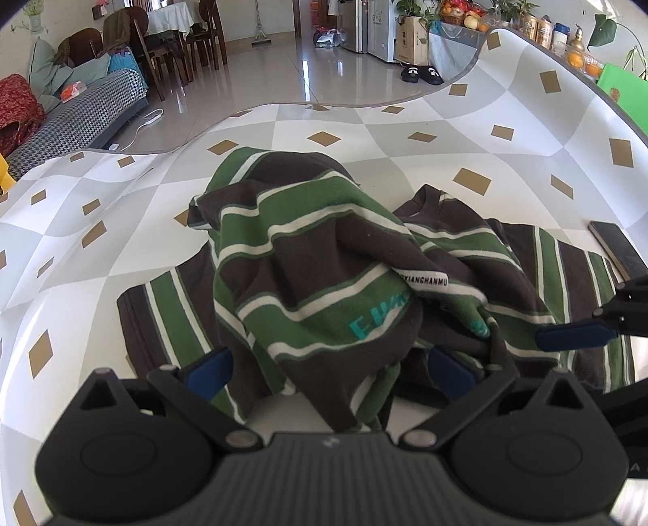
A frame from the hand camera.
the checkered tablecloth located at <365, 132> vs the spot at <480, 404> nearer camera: The spot at <480, 404>
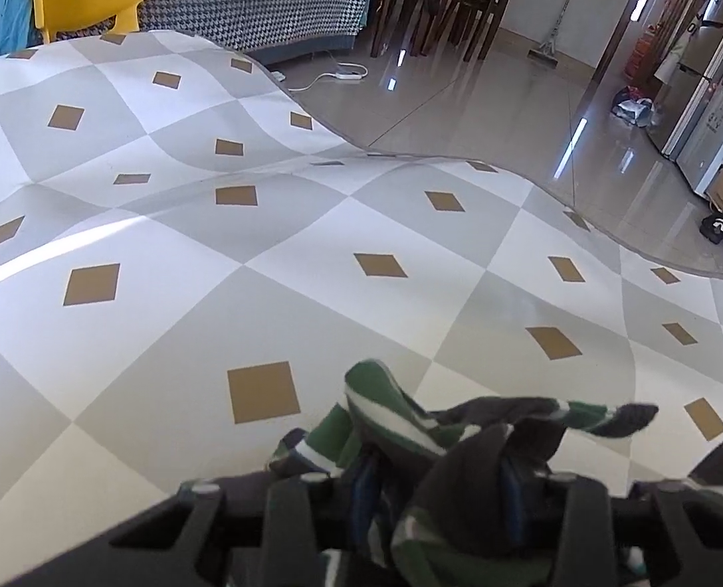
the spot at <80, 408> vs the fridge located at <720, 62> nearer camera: The spot at <80, 408>
